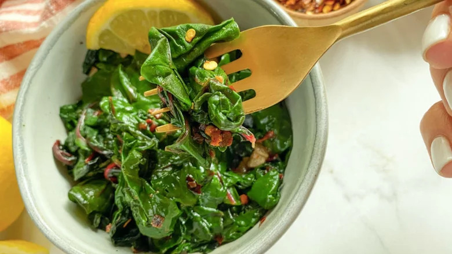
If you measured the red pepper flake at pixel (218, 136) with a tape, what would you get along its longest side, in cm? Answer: About 1.1 centimetres
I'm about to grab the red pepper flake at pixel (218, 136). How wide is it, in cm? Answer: About 0.6 centimetres
